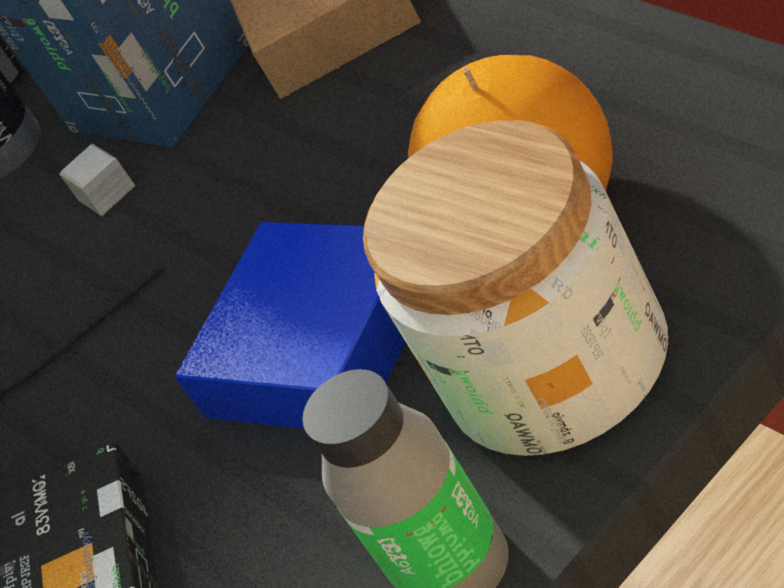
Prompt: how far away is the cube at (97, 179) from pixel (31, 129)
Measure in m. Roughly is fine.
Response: The Euclidean distance from pixel (31, 129) to the cube at (97, 179) measures 0.09m.

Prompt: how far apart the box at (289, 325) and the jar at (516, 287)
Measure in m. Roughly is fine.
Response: Measured in 3D, the distance from the box at (289, 325) to the jar at (516, 287) is 0.14m.

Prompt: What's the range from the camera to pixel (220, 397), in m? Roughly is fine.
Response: The scene depth at pixel (220, 397) is 0.79m.

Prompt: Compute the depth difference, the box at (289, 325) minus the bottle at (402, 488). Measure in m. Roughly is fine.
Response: The front-to-back separation from the bottle at (402, 488) back to the box at (289, 325) is 0.13m.

